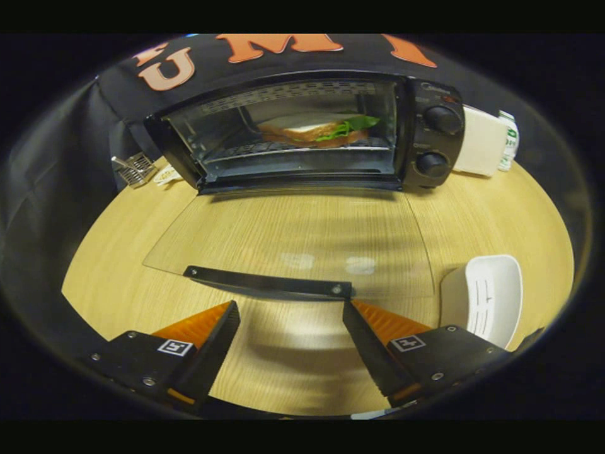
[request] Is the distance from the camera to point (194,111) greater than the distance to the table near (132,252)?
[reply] no
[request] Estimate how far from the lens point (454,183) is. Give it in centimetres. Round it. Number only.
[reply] 24
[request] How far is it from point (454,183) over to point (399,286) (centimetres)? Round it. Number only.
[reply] 20
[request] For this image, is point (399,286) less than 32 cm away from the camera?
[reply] yes
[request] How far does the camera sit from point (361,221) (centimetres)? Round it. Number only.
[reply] 23
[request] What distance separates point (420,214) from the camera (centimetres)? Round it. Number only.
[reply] 22
